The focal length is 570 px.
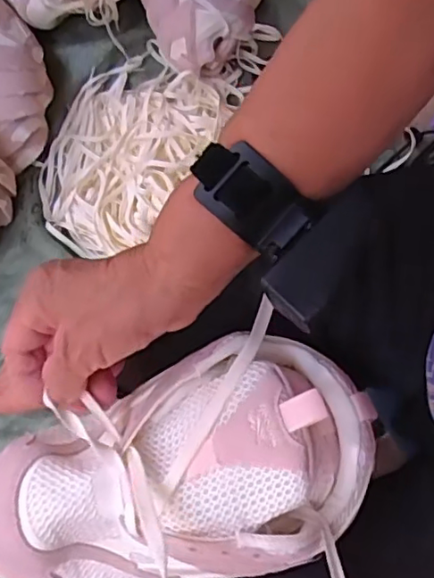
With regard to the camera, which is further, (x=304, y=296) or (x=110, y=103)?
(x=110, y=103)

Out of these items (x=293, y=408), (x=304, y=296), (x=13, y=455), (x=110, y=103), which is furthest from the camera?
(x=110, y=103)

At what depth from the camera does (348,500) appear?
12.59 inches

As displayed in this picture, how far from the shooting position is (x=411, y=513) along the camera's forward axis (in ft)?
1.278

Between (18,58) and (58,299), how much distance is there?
604 millimetres

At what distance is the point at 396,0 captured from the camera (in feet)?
0.757

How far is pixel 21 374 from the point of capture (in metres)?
0.334

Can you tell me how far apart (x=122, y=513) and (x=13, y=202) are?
62.6 centimetres

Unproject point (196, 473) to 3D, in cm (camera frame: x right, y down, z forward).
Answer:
(-0.9, 9.4, 31.3)

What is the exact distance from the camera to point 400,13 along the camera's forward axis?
232mm

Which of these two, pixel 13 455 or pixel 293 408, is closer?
pixel 293 408

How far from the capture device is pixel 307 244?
0.277 m

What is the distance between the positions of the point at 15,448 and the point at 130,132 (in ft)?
1.793

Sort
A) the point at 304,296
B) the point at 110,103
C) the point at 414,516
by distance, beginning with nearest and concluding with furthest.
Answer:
the point at 304,296 < the point at 414,516 < the point at 110,103

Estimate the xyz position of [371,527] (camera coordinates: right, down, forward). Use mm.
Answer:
(120, 181, 448)

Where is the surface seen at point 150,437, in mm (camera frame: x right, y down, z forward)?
(-36, 82, 339)

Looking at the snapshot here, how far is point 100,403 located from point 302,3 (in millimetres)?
812

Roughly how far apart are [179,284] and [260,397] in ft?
0.258

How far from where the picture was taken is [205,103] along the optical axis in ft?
2.679

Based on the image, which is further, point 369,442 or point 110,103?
point 110,103

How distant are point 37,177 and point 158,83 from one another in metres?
0.224

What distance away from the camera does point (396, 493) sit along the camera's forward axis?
0.424m

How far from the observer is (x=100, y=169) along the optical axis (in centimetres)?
83.2
